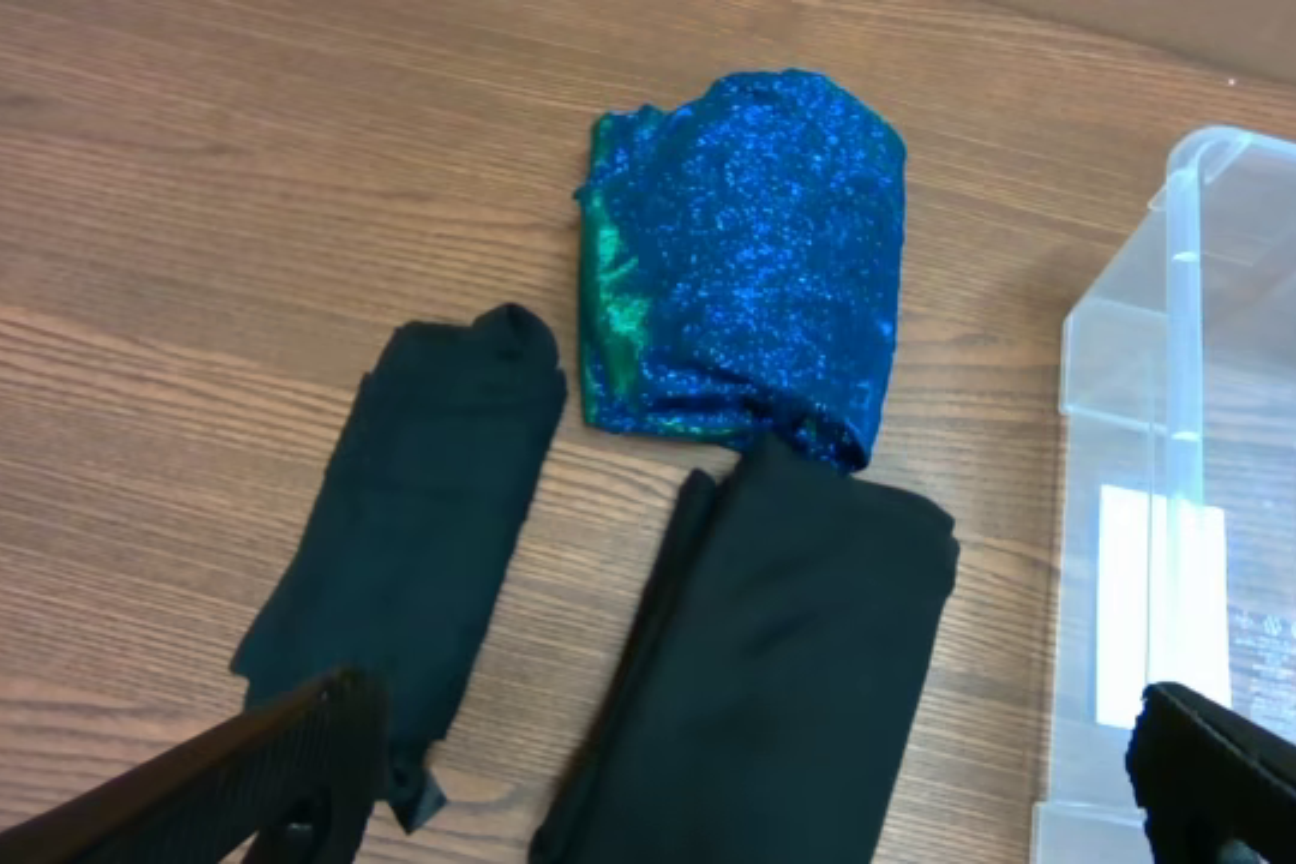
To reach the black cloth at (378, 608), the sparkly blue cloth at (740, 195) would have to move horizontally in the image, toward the left.
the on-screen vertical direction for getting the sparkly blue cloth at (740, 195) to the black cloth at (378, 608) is down
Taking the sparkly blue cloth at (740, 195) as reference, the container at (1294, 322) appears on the right side in the photo.
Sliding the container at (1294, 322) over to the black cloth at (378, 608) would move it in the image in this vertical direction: down.
